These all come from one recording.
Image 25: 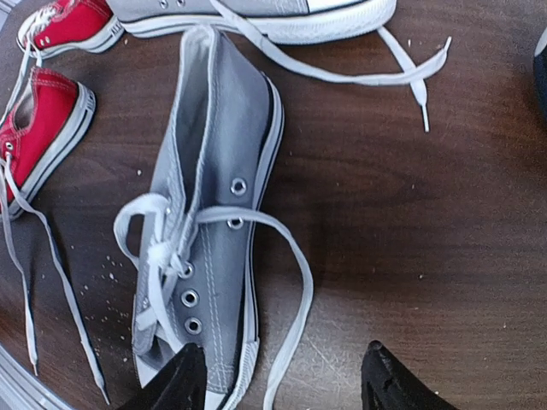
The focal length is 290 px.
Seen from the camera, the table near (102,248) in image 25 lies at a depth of 0.218 m.
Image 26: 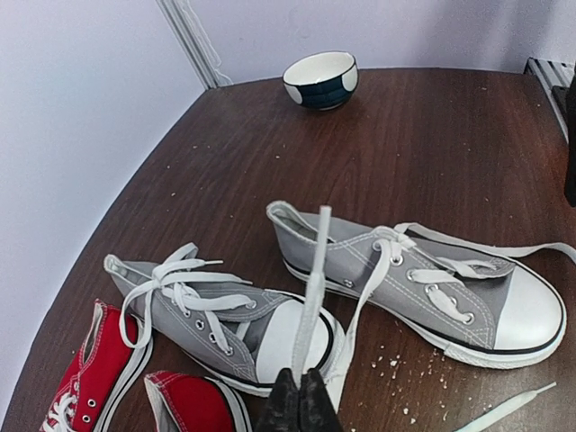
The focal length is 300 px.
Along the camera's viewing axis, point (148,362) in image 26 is 0.276 m out.
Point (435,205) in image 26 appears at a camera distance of 0.284 m.
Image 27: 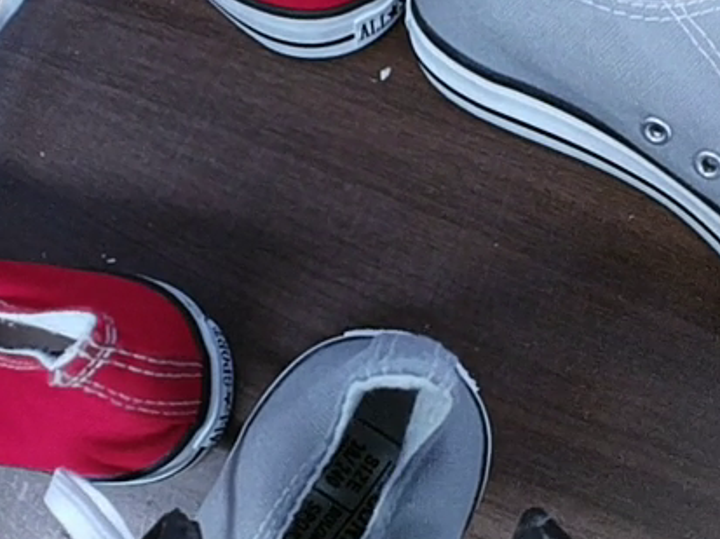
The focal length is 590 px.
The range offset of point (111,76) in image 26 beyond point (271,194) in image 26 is 0.104 m.
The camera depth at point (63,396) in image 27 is 0.127 m.
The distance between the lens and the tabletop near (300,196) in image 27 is 0.188 m.
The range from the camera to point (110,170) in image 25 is 0.223 m.
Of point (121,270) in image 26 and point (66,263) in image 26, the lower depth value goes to point (121,270) in image 26.
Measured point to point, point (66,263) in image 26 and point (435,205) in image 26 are 0.582 m apart.
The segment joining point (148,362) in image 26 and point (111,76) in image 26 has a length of 0.522 m.
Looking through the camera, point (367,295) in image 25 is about 0.166 m away.
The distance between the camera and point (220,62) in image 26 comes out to 0.665 m.
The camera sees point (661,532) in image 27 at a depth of 0.159 m.
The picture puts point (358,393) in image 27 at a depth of 0.104 m.
